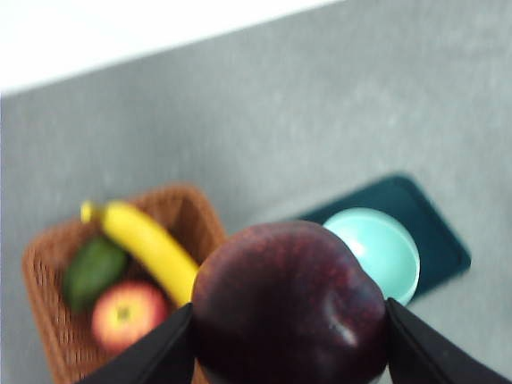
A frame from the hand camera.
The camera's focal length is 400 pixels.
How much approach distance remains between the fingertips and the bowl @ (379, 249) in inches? 13.6 inches
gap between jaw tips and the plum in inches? 1.2 inches
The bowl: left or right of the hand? Right
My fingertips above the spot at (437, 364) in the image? Yes
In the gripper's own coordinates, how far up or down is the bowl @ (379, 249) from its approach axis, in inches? 5.6 inches down
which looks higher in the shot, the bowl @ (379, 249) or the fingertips The bowl @ (379, 249)
